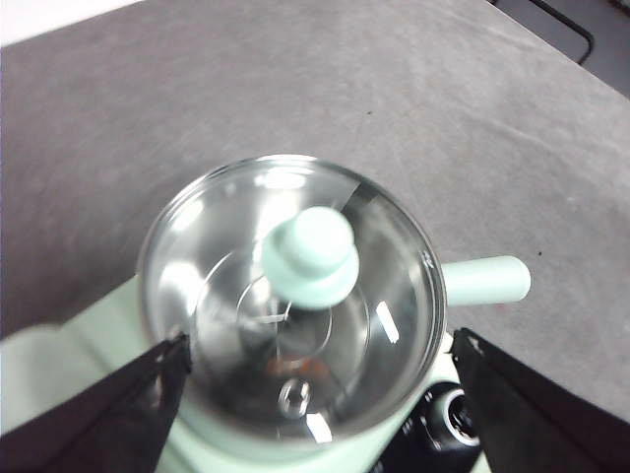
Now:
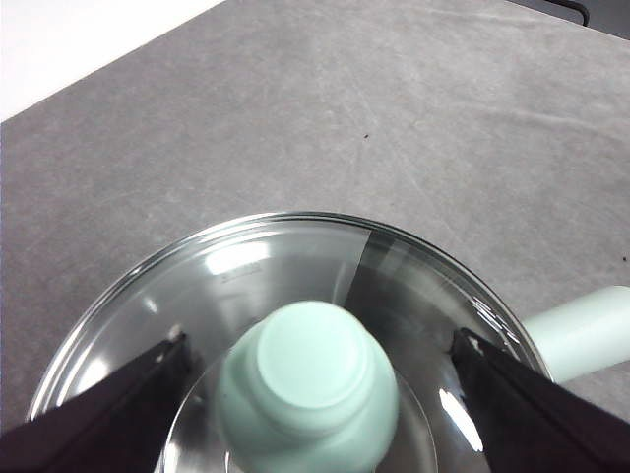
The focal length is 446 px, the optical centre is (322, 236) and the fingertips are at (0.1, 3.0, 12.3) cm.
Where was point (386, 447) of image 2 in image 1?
[346, 294]
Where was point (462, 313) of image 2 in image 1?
[404, 249]
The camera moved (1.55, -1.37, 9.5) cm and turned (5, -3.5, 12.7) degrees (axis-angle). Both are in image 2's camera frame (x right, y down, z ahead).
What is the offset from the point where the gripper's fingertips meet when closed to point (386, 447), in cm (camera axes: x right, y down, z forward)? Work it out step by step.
Same point in image 1: (346, 294)
Lens distortion: small
With the camera's turn undone = (346, 294) rotated by (-5, 3.5, -12.7) degrees = (391, 324)
Disparity in y = 324 - 447 = -123 px
Pixels from centre = 324 - 236 = 88 px
Depth = (focal length * move down - pixels from centre * move ahead) / disparity = (446 * (-1.37) - 88 * 9.5) / (-123) = (-611.02 - 836) / (-123) = -1447.02 / (-123) = 11.8 cm
Right of the camera = (x - centre x) * depth / focal length = (386 - 322) * 11.8 / 446 = 1.7 cm
Down from the camera = (y - centre y) * depth / focal length = (447 - 236) * 11.8 / 446 = 5.6 cm
From the fingertips = (right, down, depth) - fingertips = (1.7, 5.6, 11.8) - (0.1, 3.0, 12.3) = (1.6, 2.6, -0.5) cm
Is that point where the fingertips would close? no
